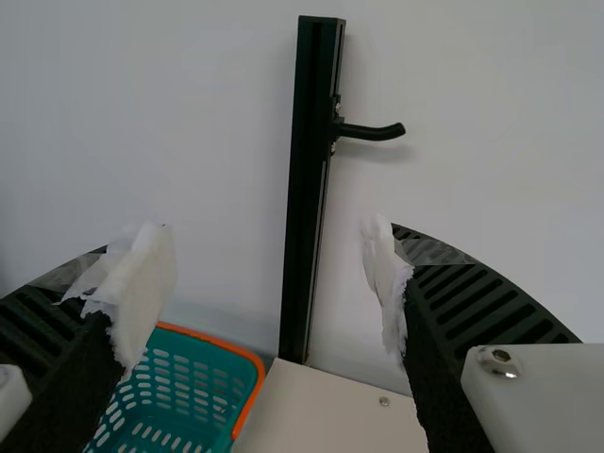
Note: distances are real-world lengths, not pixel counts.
A straight line from the point at (404, 277) to the point at (375, 156) would be 0.371 m long.
Depth comparison of the point at (404, 277) and the point at (285, 142): the farther is the point at (285, 142).
Between the point at (528, 354) and the point at (415, 139), the one closer to the camera is the point at (528, 354).
The depth of the point at (306, 230) is 0.467 m.
In this image, the depth of the point at (375, 156) is roughly 0.450 m.
The direct distance between the point at (540, 132) and the point at (415, 139) works out to 0.127 m.
A straight line from the point at (528, 354) to the point at (285, 142) would be 0.433 m long.
